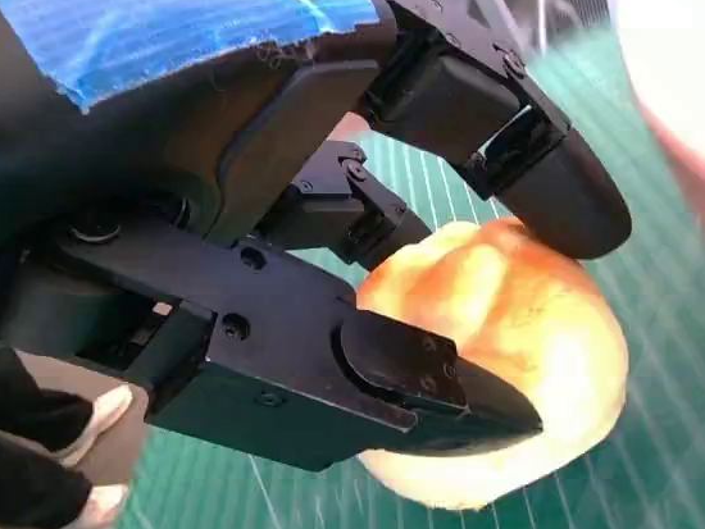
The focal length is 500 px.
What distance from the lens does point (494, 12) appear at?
3.084ft

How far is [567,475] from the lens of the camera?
5.64 inches

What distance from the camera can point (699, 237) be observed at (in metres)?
0.176

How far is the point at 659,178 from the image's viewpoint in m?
0.206

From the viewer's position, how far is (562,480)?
0.143 m

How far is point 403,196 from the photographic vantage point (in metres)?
0.295

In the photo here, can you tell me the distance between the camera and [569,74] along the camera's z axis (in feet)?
0.989

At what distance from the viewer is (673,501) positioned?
0.411 feet
